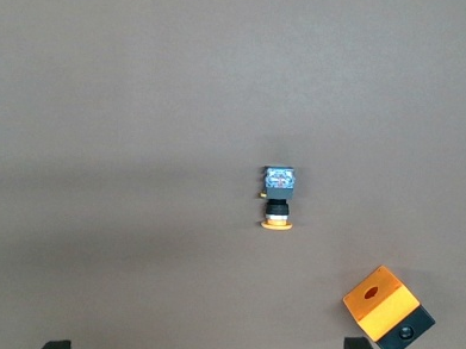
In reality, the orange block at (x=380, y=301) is 71 millimetres wide.
